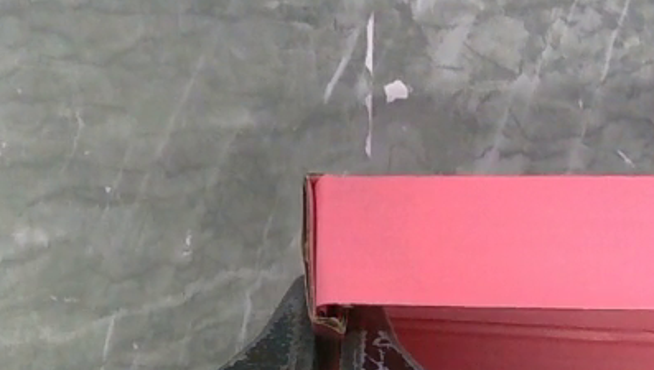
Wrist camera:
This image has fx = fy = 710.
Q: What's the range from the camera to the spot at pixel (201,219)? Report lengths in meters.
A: 0.18 m
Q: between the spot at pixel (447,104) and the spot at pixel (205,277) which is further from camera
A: the spot at pixel (447,104)
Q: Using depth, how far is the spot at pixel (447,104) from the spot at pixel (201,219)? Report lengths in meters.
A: 0.08 m
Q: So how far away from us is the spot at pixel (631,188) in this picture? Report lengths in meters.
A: 0.11 m
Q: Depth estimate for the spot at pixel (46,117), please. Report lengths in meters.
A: 0.17 m
